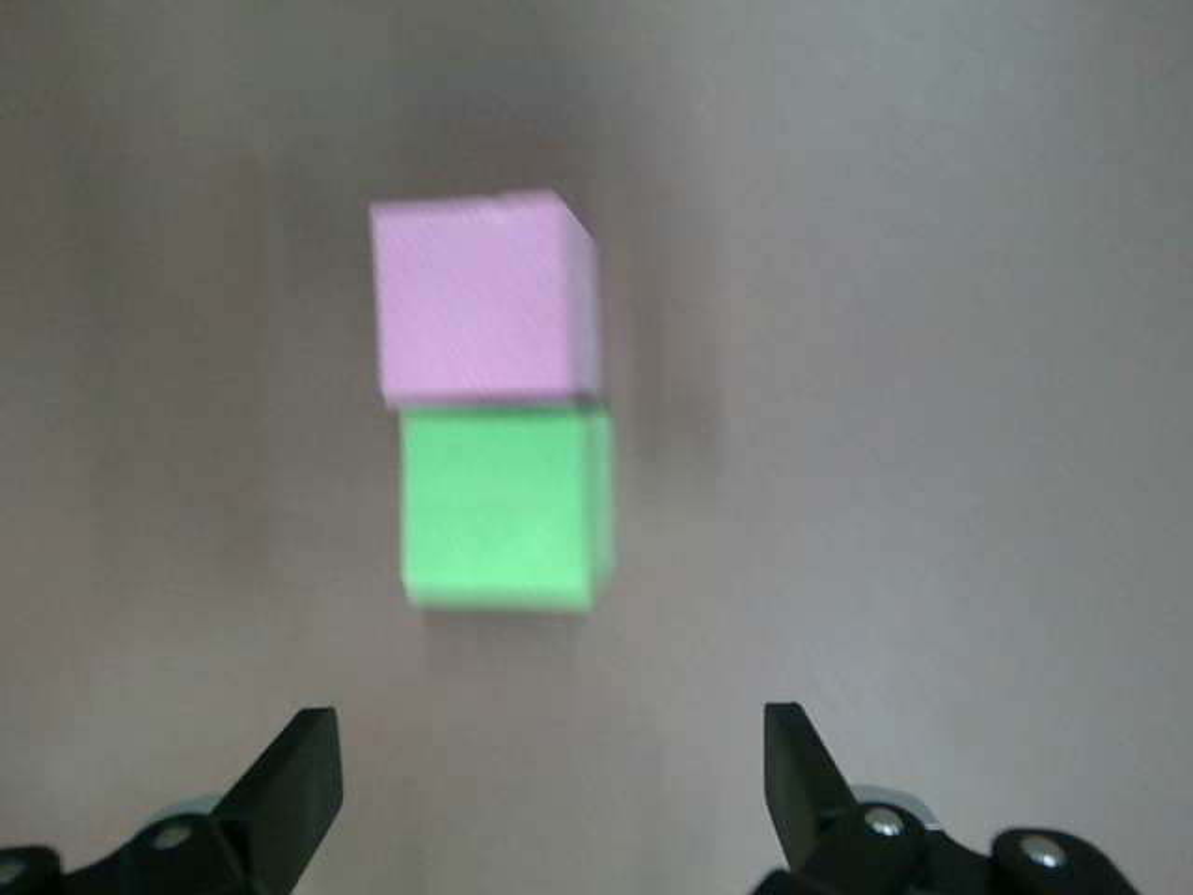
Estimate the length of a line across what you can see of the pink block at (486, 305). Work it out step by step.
True size ≈ 6.1 cm
Edge pixels: (481, 199), (492, 400)
Size in the image = √((492 - 481)² + (400 - 199)²) = 201 px
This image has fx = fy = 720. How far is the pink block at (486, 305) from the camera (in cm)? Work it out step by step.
Depth = focal length · true size / size in the image = 720 · 6.1 / 201 = 21.9 cm
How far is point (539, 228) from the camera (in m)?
0.216
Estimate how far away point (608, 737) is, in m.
0.291
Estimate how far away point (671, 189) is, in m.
0.272
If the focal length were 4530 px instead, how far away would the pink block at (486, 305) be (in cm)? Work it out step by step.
Depth = focal length · true size / size in the image = 4530 · 6.1 / 201 = 137.5 cm
